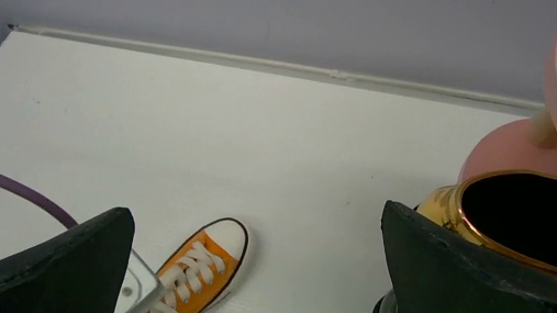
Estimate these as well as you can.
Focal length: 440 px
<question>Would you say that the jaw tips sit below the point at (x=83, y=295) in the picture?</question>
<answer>no</answer>
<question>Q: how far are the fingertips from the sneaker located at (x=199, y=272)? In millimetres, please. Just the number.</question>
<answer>371</answer>
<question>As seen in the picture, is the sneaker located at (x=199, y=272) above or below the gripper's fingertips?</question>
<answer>below</answer>
